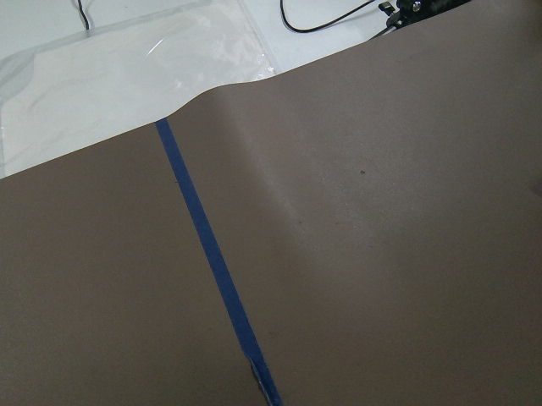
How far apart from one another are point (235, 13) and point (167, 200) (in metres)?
0.360

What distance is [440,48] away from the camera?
13.34 inches

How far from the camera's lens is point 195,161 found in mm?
301

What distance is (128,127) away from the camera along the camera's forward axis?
0.454m

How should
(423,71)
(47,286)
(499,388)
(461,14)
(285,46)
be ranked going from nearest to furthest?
(499,388) < (47,286) < (423,71) < (461,14) < (285,46)

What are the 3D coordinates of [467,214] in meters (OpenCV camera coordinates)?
(0.132, 0.006, 0.266)

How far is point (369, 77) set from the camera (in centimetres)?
33.0

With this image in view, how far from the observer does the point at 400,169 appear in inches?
11.27

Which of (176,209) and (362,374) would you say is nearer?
(362,374)

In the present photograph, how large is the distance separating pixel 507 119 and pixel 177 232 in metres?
0.261

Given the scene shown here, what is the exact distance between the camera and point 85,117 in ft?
1.522

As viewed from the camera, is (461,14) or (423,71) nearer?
(423,71)

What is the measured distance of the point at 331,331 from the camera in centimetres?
23.8

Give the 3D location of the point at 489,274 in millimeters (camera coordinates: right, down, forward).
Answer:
(137, 43, 247)

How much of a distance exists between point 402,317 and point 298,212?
9.5 cm

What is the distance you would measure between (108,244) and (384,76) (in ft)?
0.832

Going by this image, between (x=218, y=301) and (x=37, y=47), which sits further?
(x=37, y=47)

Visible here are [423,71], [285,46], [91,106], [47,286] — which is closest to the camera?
[47,286]

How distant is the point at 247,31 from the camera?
0.519 meters

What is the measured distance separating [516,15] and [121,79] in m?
0.430

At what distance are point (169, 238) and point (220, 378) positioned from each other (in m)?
0.098

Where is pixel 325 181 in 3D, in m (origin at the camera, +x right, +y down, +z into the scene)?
(0.039, -0.017, 0.286)

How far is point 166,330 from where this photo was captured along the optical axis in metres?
0.245
